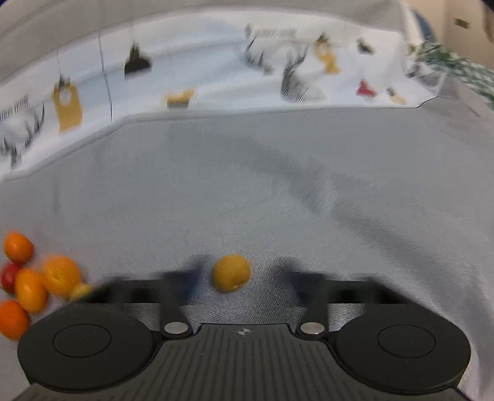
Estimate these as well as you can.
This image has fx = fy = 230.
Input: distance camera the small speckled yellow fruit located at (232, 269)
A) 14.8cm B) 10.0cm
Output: A)
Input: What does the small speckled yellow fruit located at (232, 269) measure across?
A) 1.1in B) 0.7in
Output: A)
